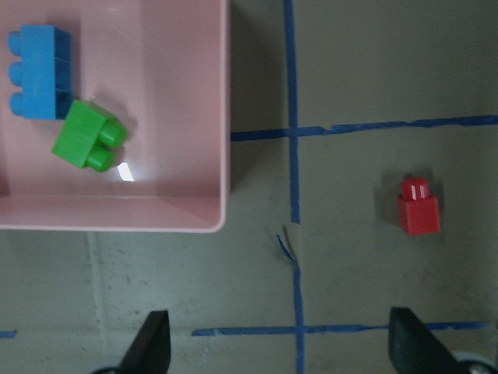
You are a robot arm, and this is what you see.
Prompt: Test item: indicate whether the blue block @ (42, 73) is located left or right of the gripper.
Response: To grasp the blue block @ (42, 73), the jaws have to slide left.

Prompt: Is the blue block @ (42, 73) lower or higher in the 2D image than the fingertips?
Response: In the 2D image, the blue block @ (42, 73) appears higher than the fingertips.

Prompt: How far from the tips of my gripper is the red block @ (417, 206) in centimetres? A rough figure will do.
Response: The distance from the fingertips to the red block @ (417, 206) is 27 centimeters.

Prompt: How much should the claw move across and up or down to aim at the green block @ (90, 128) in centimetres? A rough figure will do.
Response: Before approaching the green block @ (90, 128), the arm must first move 18 centimeters left and 9 centimeters up.

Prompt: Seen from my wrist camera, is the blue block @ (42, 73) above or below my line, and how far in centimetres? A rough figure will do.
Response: In the end effector frame, the vertical misalignment between the approach axis and the blue block @ (42, 73) is 15 centimeters up.

